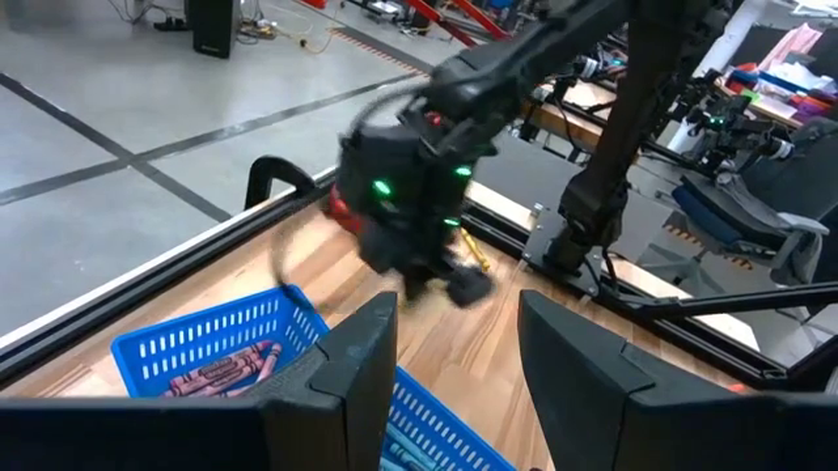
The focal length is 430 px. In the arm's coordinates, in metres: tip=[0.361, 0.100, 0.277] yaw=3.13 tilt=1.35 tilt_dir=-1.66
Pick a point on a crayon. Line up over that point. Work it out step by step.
Crayon: at (225, 381)
Spot straight below the gripper: below the picture
Offset right in the picture ≈ -0.099 m
Offset up in the picture ≈ 0.154 m
Picture right, in the arm's axes = (cos(yaw), sin(yaw)) = (cos(3.13), sin(3.13)) = (-1.000, 0.012)
Picture up, in the arm's axes = (-sin(yaw), cos(yaw)) = (-0.012, -1.000)
Move = offset right × picture right + offset up × picture up = -0.099 × (-1.000, 0.012) + 0.154 × (-0.012, -1.000) = (0.097, -0.155) m
Goal = tip + move = (0.361, 0.100) + (0.097, -0.155) = (0.458, -0.055) m
Length of the move = √(0.097² + (-0.155)²) = 0.183 m
Lined up before the move (within 0.02 m)? 0.183 ≥ 0.02, so no
